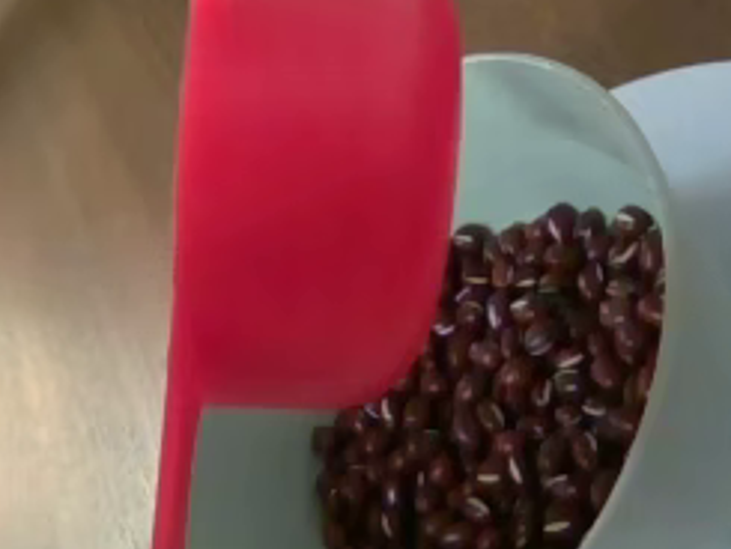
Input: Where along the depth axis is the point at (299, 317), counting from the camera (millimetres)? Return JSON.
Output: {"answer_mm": 102}
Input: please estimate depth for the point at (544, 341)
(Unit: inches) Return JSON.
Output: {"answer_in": 8.0}
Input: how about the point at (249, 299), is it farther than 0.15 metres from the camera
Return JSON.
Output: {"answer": false}
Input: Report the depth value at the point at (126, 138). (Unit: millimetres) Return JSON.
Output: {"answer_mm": 541}
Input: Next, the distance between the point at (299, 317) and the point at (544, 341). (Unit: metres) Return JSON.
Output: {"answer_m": 0.108}
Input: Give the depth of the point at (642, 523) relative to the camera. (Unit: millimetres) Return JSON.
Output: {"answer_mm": 139}
